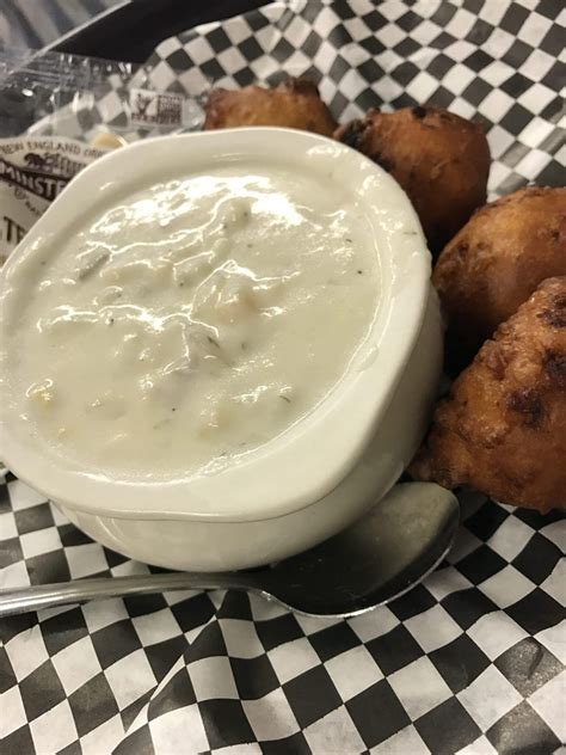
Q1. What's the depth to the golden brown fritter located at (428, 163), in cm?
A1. About 35.7 cm from the camera.

